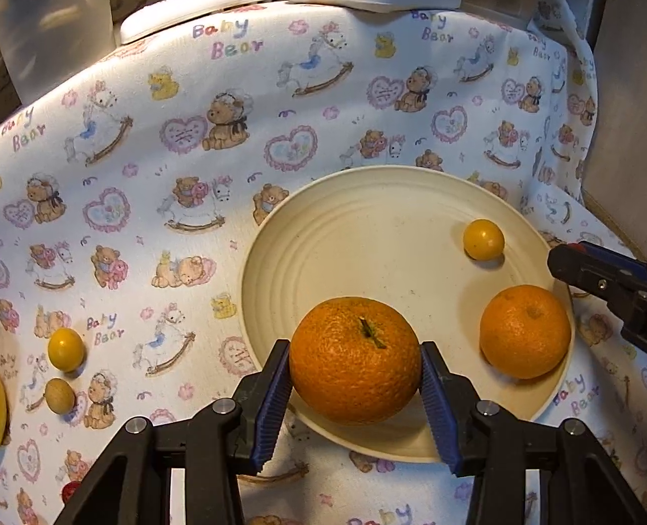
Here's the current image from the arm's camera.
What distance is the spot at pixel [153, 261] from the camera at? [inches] 7.7
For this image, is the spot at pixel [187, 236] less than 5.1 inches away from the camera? No.
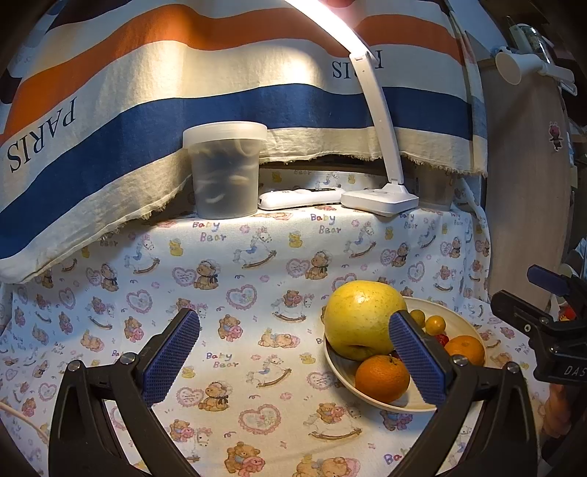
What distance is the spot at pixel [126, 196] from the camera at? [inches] 6.7
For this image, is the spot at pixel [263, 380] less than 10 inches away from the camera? Yes.
